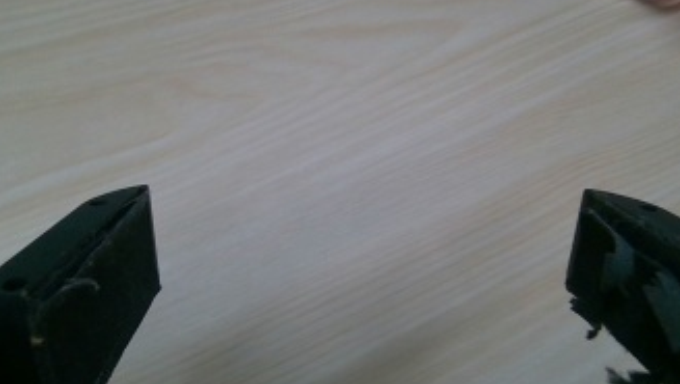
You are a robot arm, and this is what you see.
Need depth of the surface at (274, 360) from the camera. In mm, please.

Estimated at 122 mm.

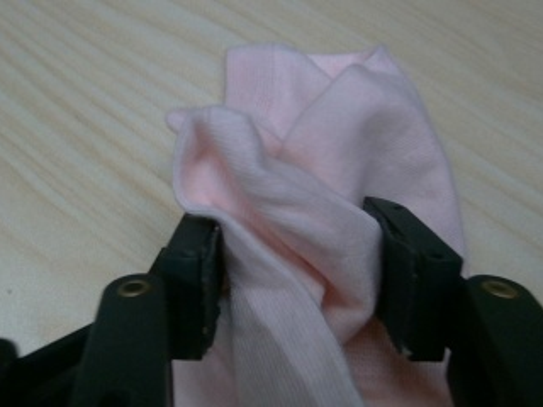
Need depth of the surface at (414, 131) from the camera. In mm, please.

Estimated at 104 mm.

